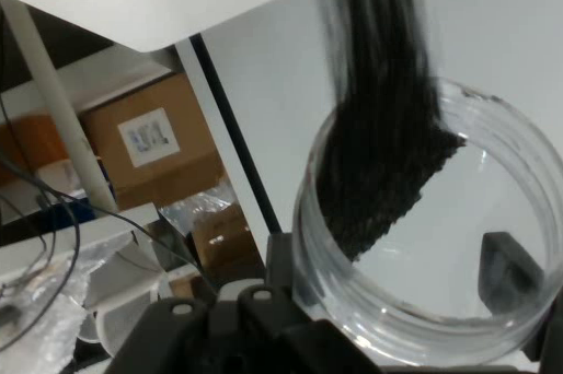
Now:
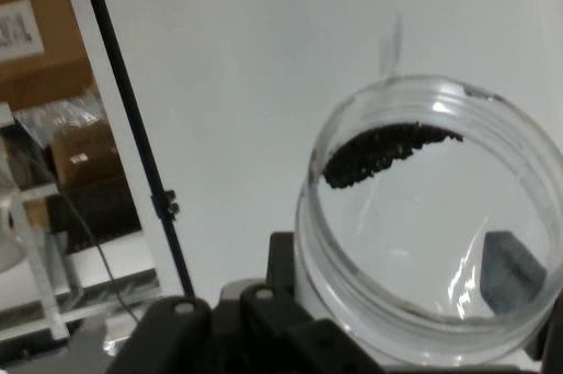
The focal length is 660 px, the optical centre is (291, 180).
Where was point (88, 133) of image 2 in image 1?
[222, 217]
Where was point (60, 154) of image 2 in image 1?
[200, 239]
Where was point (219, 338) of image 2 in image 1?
on the gripper
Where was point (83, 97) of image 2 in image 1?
[217, 187]
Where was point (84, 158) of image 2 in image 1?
[221, 238]
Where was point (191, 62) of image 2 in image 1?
[311, 146]
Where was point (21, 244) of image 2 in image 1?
hidden
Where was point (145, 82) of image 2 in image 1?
[270, 170]
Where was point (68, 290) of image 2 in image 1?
hidden
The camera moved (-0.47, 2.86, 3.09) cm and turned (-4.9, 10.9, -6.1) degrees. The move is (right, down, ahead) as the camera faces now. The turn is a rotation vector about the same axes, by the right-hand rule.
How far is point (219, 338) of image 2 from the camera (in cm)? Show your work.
Same point in image 1: it moves with the camera, so can't triangulate
Depth by eye ≈ 14.0 cm
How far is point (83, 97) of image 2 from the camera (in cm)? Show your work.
Same point in image 1: (217, 187)
Lens distortion: small
With the camera's turn undone = (217, 187) rotated by (4.9, -10.9, 6.1) degrees = (88, 114)
Parallax in y = 114 − 97 = 17 px
Pixels from centre = 114 − 180 = -66 px
Depth = (focal length × move down − pixels from centre × move ahead) ÷ parallax = (660 × 2.86 − (-66) × 3.09) ÷ 17 = (1887.6 − (-203.94)) ÷ 17 = 2091.54 ÷ 17 = 123.0 cm
